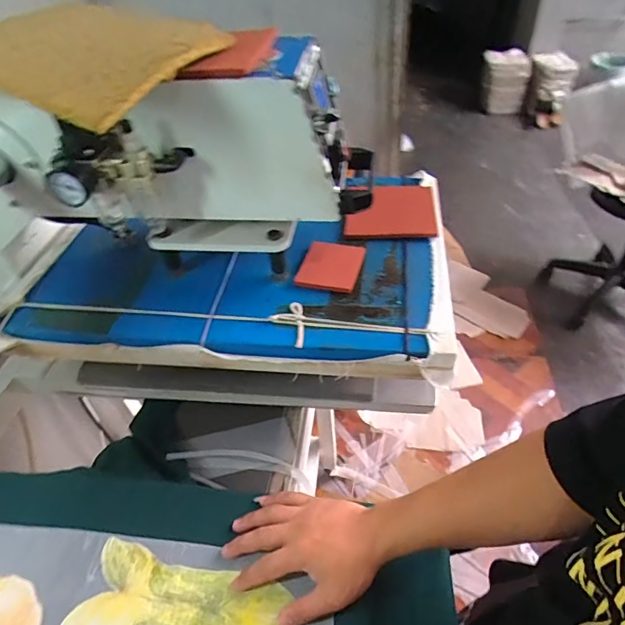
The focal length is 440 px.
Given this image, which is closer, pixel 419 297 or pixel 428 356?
pixel 428 356

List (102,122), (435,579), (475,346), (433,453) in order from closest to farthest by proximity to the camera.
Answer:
1. (102,122)
2. (435,579)
3. (433,453)
4. (475,346)

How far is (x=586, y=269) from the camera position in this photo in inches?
79.17

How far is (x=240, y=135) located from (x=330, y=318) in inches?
9.12

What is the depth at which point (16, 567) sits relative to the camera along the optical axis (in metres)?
0.481

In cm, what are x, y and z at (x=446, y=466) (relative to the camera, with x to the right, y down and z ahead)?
(42.7, 49.1, 139.4)

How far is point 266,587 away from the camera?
0.450m

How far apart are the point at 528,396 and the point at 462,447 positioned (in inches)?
14.85

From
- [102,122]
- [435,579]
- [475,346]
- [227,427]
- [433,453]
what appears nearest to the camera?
[102,122]

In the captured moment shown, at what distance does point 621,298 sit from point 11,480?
220.2cm

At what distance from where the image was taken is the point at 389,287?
0.583 metres

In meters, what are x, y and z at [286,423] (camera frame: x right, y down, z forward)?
(-0.040, 0.174, 0.695)

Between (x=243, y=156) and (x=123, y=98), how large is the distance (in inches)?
5.31

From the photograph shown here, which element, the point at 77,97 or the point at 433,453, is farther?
the point at 433,453

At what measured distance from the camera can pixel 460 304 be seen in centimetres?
190.6

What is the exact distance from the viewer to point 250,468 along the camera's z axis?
641mm

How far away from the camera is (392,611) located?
0.444m

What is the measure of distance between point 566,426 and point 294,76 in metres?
0.418

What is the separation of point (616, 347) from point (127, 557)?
76.64 inches

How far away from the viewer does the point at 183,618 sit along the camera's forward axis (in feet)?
1.433

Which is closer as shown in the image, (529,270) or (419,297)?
(419,297)

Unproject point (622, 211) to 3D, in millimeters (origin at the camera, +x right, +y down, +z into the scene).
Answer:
(1113, -363, 1577)

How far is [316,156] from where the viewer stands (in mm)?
485
